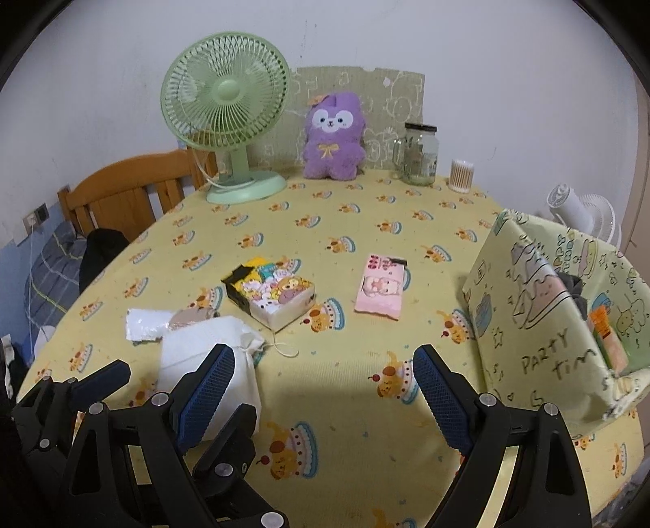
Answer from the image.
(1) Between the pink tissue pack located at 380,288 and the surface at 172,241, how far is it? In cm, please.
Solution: I'd say 30.9 centimetres.
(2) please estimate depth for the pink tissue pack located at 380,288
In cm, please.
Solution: The pink tissue pack located at 380,288 sits about 22.2 centimetres away.
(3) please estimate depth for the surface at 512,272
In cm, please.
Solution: It's about 12.6 centimetres away.
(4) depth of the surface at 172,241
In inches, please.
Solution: Roughly 13.0 inches.
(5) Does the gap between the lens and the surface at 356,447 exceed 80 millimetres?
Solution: Yes
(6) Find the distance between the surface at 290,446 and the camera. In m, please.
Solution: Roughly 0.125 metres from the viewpoint.
